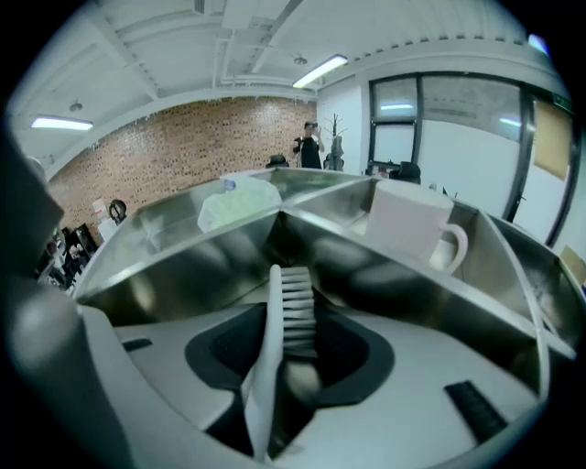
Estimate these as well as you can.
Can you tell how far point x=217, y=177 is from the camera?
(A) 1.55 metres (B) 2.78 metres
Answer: (B)
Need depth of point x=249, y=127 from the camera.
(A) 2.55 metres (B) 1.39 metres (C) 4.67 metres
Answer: (A)
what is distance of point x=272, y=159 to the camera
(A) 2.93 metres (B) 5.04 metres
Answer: (A)
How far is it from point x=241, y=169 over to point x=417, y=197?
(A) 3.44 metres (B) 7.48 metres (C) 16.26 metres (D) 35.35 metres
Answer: (A)
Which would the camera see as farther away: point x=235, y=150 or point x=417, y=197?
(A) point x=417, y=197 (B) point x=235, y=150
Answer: (B)
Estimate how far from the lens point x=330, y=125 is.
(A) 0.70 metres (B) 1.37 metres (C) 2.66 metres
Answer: (C)
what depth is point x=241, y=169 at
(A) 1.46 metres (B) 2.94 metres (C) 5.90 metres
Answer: (B)
